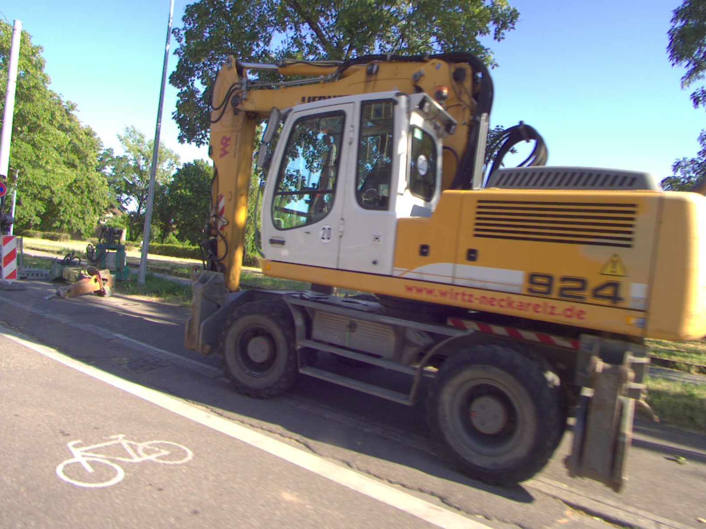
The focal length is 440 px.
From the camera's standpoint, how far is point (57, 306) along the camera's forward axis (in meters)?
9.35

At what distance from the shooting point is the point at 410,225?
3959mm

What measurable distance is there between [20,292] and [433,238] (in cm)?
1110

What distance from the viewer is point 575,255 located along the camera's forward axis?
10.6ft

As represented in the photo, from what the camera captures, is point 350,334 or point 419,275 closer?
point 419,275

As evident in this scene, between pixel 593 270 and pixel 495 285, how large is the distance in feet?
2.39

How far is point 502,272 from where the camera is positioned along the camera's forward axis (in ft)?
11.5

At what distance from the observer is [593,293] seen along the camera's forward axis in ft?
10.4

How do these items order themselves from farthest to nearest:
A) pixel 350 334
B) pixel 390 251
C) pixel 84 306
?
pixel 84 306 → pixel 350 334 → pixel 390 251

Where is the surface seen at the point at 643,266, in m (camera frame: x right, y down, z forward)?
(2.04, 0.02, 2.99)

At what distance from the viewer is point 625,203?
3078 millimetres

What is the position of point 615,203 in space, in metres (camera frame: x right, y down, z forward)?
(1.90, -0.43, 3.10)

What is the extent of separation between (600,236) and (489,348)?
1.21m

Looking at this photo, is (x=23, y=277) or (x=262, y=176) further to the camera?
(x=23, y=277)

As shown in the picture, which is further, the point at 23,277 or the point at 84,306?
the point at 23,277

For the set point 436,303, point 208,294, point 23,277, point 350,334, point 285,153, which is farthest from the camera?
point 23,277

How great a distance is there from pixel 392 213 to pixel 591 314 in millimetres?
1887

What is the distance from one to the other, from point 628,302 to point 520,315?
2.45ft

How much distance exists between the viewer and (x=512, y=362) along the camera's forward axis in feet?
11.2

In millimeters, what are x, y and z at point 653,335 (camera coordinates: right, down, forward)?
(2079, 473, 2938)

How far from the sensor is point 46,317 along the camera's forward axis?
8317 millimetres

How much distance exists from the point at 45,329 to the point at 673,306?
28.2ft

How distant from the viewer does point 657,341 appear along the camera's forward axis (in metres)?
2.92
